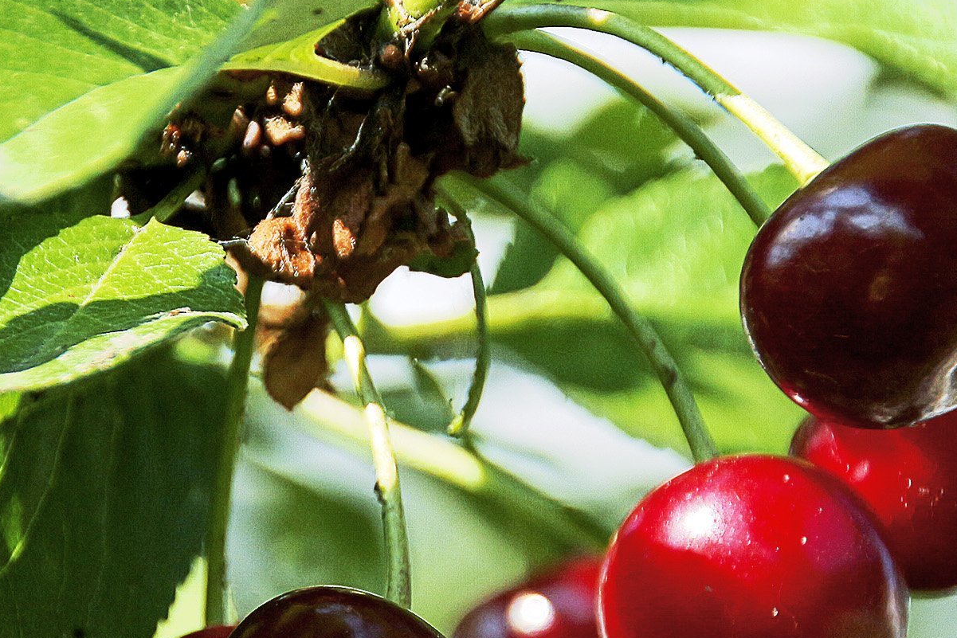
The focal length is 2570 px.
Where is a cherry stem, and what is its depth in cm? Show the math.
Pixel: (230, 451)
Edges: (209, 621), (252, 280)
Size in pixels = √((252 - 209)² + (621 - 280)²) = 344 px
Real size ≈ 2.5 cm
Depth = focal length × real size / size in pixels = 2570 × 2.5 / 344 = 18.7 cm
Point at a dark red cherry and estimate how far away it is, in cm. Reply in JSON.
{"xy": [898, 280], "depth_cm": 16.0}
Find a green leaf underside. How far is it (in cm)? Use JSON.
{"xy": [25, 525], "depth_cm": 19.0}
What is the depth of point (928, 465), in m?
0.184
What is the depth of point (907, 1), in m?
0.200
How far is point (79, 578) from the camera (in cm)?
19.6
